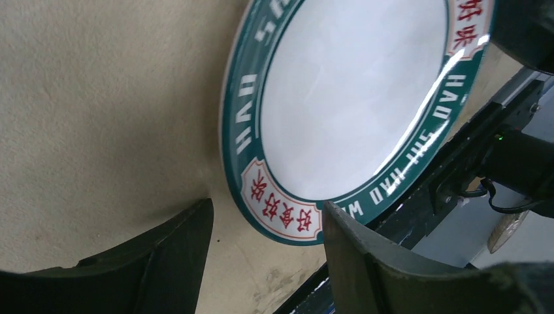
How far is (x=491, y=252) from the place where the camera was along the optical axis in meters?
0.709

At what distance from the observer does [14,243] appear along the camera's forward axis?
0.109 metres

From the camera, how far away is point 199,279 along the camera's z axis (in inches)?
4.71

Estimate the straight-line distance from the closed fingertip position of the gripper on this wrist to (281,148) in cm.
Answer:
3.2

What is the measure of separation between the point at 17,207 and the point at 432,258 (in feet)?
1.752

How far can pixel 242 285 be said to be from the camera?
0.210 metres

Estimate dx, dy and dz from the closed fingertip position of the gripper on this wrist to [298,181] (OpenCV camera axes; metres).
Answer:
(0.019, -0.010, 0.026)

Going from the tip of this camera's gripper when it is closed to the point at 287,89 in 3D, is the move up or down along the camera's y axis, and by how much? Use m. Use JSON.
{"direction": "up", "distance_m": 0.058}

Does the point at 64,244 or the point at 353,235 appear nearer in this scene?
the point at 353,235

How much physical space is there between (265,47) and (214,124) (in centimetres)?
4.3

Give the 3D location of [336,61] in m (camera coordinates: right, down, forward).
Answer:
(0.030, -0.051, 0.149)

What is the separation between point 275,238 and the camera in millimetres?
164

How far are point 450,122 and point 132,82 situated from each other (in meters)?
0.222

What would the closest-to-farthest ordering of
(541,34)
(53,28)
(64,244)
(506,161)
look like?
(53,28), (64,244), (541,34), (506,161)

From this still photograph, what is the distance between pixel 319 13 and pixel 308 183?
97 mm

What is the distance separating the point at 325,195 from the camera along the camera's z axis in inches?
7.69

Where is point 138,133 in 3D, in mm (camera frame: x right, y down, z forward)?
(-58, -10, 115)

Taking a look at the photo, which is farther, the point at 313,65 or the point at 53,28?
the point at 313,65

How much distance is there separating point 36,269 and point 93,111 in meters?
0.075

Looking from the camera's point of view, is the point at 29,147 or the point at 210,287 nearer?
the point at 29,147

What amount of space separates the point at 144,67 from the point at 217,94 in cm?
3.2

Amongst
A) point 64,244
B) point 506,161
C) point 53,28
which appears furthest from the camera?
point 506,161

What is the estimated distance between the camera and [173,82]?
4.46 inches

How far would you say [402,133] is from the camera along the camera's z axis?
0.215 m

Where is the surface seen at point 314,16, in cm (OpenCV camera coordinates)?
(1.5, -6.5, 12.8)

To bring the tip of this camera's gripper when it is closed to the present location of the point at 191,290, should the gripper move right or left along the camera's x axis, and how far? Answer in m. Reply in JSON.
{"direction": "left", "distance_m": 0.028}

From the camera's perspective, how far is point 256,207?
0.148 meters
